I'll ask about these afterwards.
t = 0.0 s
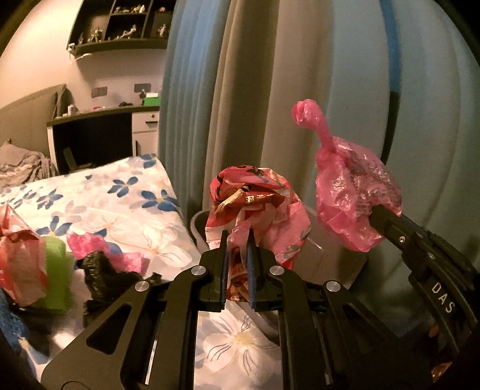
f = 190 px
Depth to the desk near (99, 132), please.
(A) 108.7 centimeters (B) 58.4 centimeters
A
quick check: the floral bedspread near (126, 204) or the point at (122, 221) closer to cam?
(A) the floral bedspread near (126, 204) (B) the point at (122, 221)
B
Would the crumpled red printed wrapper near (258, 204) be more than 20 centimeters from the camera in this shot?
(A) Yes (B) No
B
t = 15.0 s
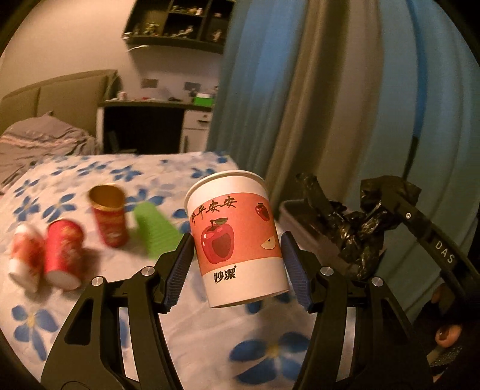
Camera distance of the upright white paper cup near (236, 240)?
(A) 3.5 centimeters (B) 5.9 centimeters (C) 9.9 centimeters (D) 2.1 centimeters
C
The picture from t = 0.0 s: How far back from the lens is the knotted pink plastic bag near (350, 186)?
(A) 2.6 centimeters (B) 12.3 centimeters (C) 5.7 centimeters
B
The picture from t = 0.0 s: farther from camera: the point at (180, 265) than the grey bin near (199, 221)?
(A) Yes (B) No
B
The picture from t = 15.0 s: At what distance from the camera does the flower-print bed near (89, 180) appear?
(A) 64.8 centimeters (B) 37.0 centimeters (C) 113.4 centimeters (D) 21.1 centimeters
B
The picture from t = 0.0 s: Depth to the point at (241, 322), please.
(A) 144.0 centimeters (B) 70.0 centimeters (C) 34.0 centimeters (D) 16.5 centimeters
D
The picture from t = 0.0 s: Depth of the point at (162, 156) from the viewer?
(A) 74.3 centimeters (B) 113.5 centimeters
B
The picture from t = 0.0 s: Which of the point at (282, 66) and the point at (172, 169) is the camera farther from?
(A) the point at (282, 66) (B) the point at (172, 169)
B
